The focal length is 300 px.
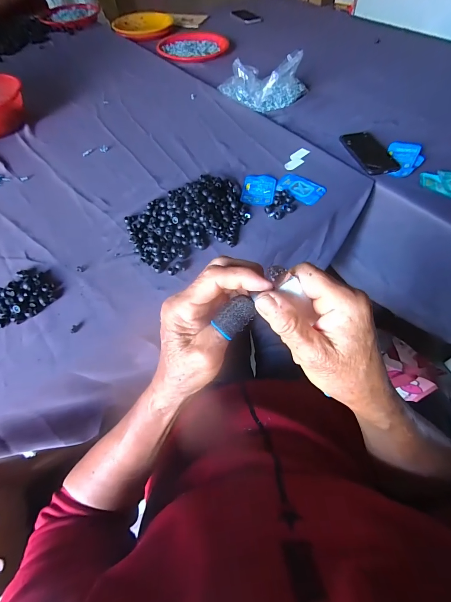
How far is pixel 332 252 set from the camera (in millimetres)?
686

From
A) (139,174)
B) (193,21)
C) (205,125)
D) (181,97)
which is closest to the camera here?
(139,174)

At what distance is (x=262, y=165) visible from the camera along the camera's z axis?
671mm

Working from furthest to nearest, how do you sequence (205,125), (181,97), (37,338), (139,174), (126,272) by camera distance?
(181,97) → (205,125) → (139,174) → (126,272) → (37,338)

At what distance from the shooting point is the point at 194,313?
21.9 cm

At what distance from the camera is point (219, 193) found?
0.589 m

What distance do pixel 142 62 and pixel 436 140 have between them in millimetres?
980

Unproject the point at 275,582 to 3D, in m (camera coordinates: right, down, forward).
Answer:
(0.031, 0.173, 0.184)

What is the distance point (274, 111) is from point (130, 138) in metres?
0.400

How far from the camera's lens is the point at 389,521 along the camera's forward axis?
212 millimetres

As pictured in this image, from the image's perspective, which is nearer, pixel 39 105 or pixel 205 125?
pixel 205 125

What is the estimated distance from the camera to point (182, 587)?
0.596 ft

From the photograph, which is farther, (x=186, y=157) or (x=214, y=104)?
(x=214, y=104)

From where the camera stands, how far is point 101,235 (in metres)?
0.569

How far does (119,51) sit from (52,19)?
51.6 cm

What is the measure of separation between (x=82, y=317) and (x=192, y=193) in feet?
0.990

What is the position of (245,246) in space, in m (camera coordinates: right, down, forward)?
(0.037, -0.099, 0.542)

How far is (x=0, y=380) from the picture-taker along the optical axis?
1.381 ft

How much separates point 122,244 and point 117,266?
51 millimetres

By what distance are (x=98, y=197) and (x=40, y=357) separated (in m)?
0.361

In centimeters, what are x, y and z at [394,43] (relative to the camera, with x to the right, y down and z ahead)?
(63.3, -96.2, 111.8)

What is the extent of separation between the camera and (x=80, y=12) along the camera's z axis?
1.386 m

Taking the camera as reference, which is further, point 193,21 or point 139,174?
point 193,21
